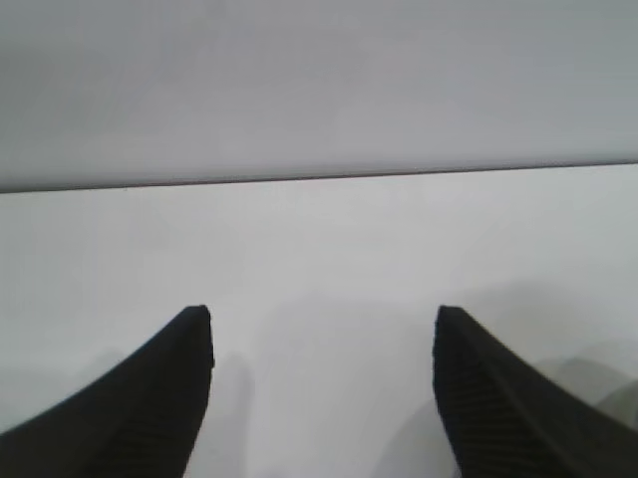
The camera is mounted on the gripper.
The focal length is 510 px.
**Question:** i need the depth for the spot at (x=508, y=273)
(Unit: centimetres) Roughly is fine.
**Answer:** 34

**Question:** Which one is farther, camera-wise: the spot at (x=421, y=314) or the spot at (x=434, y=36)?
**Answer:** spot at (x=421, y=314)

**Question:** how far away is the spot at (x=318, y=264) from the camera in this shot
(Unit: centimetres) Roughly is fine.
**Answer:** 30

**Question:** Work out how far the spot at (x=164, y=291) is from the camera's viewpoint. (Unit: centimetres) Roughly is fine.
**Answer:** 27

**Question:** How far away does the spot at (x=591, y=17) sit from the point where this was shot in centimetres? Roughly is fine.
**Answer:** 26

